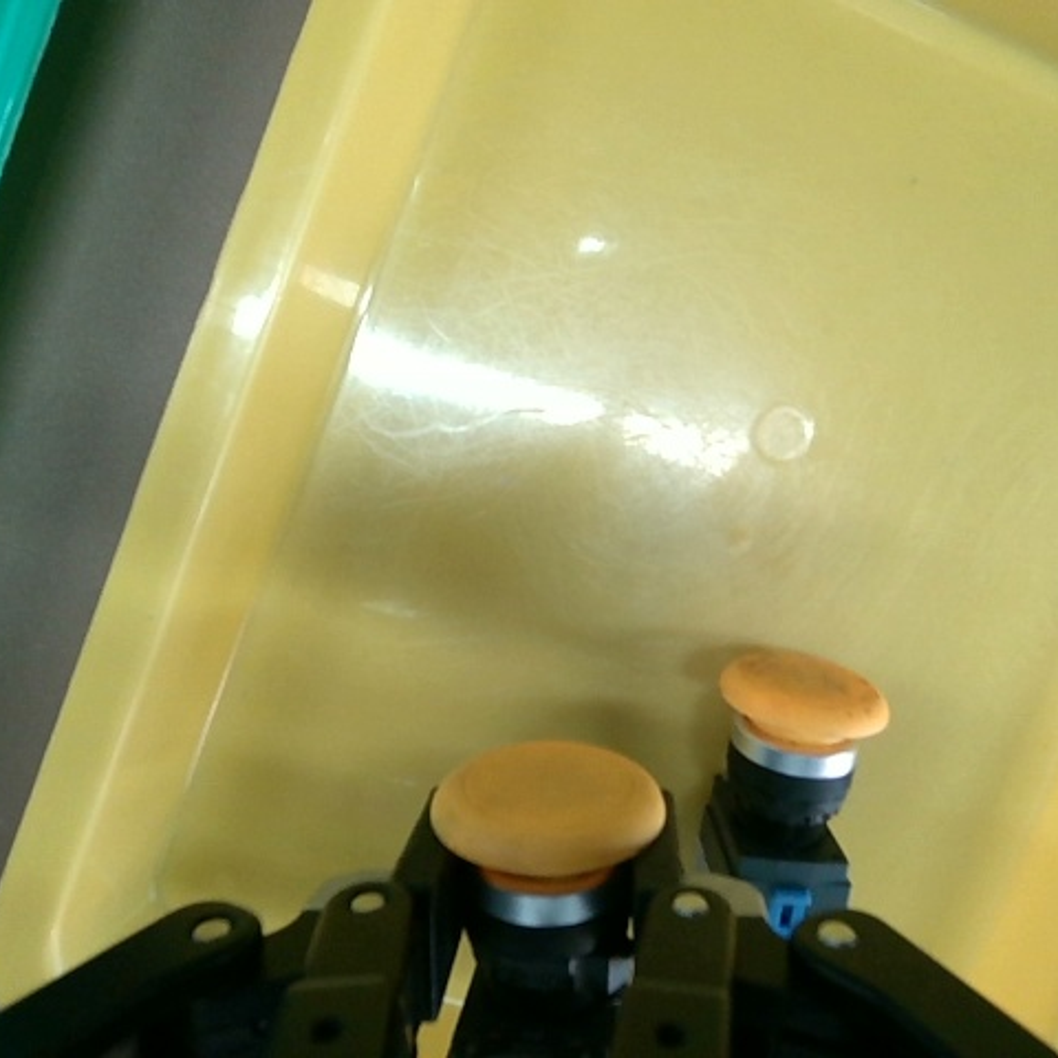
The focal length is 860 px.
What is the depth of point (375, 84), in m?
0.179
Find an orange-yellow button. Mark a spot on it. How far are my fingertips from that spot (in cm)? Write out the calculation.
Where the fingertips would meet: at (555, 843), depth ≈ 16.4 cm
Orange-yellow button: at (549, 812), depth ≈ 13.2 cm
Forward = object depth - fingertip depth = 13.2 - 16.4 = -3.2 cm
Right of the fingertips ≈ 0.1 cm
Down from the fingertips ≈ -1.6 cm
Total distance = sqrt(forward^2 + right^2 + down^2) = sqrt((-3.2)^2 + 0.1^2 + (-1.6)^2) = 3.6 cm
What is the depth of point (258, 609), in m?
0.207
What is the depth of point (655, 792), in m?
0.143
